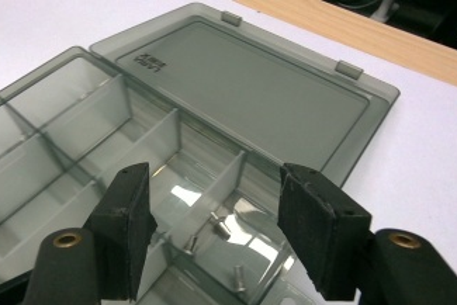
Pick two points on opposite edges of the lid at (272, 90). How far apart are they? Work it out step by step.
Real size ≈ 20.5 cm
Endpoints: (144, 23), (368, 141)
Apparent size = √((368 − 144)² + (141 − 23)²) = 253 px
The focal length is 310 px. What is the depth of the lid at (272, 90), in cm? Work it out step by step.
Distance = focal length × real size / apparent size = 310 × 20.5 / 253 = 25.1 cm
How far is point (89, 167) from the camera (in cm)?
21.0
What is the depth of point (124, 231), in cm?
7.1
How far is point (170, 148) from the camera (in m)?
0.203
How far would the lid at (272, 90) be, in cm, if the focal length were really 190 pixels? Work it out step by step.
Distance = focal length × real size / apparent size = 190 × 20.5 / 253 = 15.4 cm
